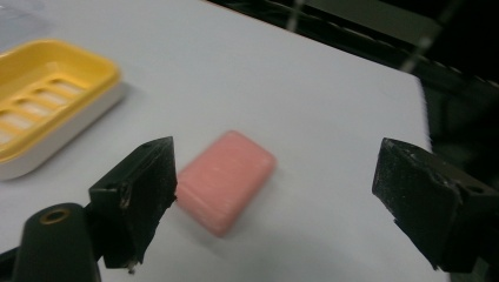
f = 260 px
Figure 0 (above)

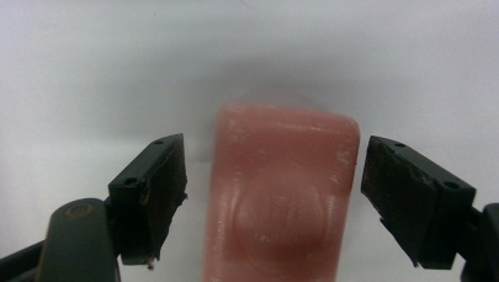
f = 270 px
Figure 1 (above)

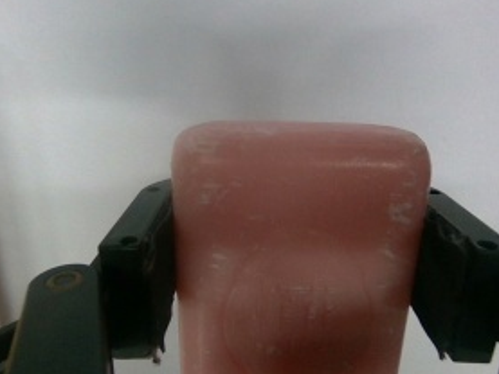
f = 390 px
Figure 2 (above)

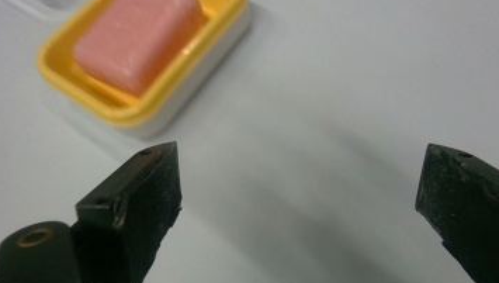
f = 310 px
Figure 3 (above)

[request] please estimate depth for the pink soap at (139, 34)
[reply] 0.190 m
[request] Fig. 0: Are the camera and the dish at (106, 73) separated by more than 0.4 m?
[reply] No
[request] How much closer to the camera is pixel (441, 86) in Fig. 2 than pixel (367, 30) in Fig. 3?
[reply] 0.063 m
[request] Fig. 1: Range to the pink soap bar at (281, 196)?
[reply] 0.094 m
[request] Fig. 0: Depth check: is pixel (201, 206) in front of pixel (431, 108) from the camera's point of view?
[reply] Yes
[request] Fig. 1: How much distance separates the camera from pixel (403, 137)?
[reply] 0.125 m
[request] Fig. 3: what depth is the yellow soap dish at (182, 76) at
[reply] 0.187 m
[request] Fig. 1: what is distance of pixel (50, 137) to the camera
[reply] 0.116 m
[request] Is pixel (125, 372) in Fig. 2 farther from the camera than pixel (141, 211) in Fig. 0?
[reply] Yes
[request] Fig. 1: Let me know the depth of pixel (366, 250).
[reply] 0.133 m
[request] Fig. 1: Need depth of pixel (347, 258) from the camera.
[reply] 0.133 m
